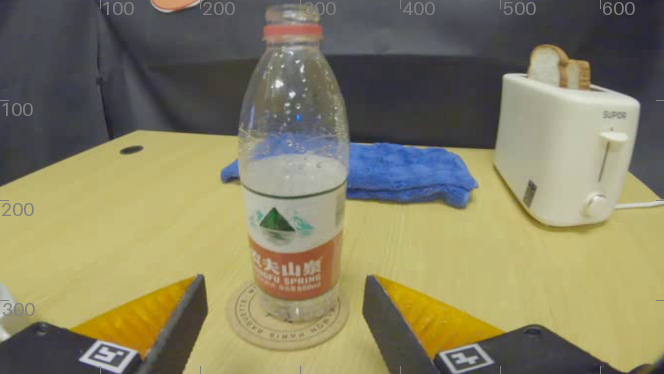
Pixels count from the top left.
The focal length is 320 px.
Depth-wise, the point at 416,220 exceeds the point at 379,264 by 2.6 inches.
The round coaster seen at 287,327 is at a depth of 8.4 inches.
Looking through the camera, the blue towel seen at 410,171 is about 16.6 inches away.
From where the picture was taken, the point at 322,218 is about 6.6 inches away.
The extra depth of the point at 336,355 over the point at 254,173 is 1.4 inches.
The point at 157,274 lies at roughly 10.3 inches from the camera.
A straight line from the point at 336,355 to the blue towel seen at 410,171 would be 11.6 inches long.
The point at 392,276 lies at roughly 10.6 inches from the camera.
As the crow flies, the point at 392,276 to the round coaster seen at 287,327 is 4.1 inches.
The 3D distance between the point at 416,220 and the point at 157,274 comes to 11.0 inches.
